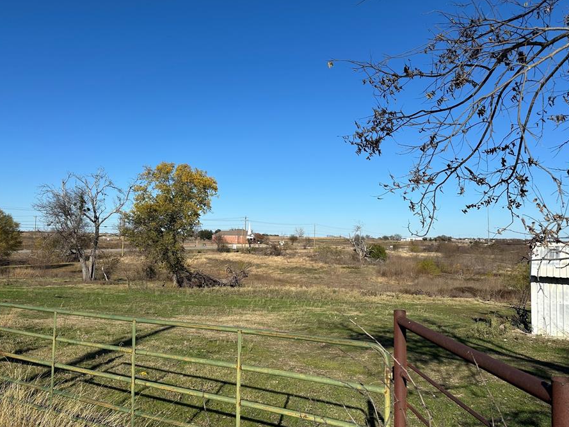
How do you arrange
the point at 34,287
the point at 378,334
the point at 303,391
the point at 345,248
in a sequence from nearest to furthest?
the point at 303,391 < the point at 378,334 < the point at 34,287 < the point at 345,248

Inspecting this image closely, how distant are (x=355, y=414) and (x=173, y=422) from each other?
3.28m

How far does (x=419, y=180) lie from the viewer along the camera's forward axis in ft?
13.9

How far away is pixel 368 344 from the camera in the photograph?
119 inches

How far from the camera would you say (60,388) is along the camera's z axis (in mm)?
6504

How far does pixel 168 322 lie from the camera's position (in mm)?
3909

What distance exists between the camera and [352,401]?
268 inches

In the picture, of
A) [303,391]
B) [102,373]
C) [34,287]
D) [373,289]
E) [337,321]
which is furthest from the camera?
[373,289]

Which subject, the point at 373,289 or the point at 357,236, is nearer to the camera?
the point at 373,289

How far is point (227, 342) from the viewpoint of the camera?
10.6 metres

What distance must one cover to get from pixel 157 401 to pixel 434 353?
6672 mm

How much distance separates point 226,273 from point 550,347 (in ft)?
76.4

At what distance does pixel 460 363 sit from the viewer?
9.56 m

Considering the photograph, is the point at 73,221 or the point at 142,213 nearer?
the point at 142,213

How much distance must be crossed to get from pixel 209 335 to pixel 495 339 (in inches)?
309

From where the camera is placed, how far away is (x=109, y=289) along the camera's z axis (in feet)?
76.2

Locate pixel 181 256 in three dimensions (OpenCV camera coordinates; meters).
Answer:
(-6.07, 2.53, 26.09)

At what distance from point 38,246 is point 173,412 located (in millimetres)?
32160

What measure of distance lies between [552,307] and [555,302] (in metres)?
0.17

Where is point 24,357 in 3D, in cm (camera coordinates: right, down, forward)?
(-287, 159, 488)

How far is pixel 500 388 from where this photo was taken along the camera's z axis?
802cm

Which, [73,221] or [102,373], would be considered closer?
[102,373]

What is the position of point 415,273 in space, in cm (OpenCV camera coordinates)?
(1060, 484, 3621)
